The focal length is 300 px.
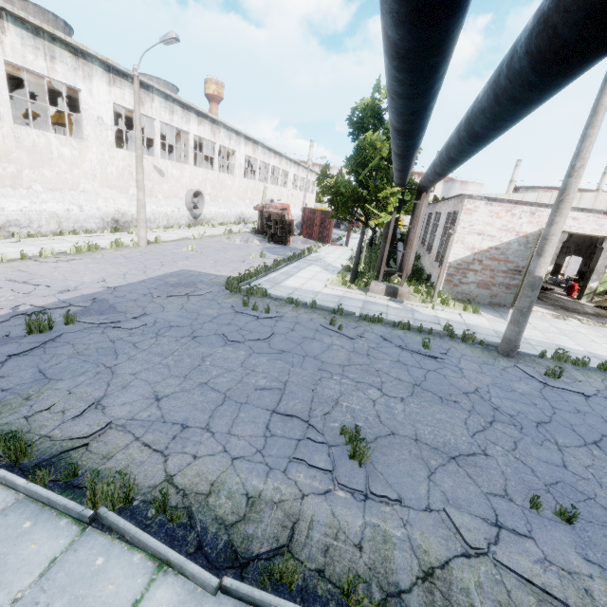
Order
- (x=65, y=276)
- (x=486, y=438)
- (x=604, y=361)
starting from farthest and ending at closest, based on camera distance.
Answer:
(x=65, y=276), (x=604, y=361), (x=486, y=438)

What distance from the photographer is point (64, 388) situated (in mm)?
5480

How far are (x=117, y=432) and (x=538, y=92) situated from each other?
21.2ft

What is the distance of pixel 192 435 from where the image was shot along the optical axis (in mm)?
4820

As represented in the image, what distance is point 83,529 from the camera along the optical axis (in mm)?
3359

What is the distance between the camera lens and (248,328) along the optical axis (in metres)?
8.92

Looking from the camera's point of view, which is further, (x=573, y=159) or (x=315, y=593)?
(x=573, y=159)

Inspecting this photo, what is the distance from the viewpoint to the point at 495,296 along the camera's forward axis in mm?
15188

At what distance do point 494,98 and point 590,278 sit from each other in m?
21.9

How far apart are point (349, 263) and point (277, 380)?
635 inches

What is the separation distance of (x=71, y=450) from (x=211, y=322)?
16.3 feet

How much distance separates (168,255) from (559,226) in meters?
16.5

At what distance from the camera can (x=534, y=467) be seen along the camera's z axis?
513cm

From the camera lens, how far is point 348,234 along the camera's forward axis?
29141 millimetres

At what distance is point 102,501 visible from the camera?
11.9 ft

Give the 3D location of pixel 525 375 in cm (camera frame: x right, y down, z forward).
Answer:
(614, 198, 838)

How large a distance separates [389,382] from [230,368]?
3.66 metres

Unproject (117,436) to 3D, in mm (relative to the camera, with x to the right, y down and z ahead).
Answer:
(-2833, 2026, 4613)

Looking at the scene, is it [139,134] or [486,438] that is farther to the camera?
[139,134]

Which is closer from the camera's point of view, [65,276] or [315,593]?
[315,593]

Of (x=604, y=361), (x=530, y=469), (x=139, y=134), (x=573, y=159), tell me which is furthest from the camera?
(x=139, y=134)

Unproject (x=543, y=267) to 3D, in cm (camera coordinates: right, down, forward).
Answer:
(670, -99, 845)

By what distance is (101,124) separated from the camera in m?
18.6
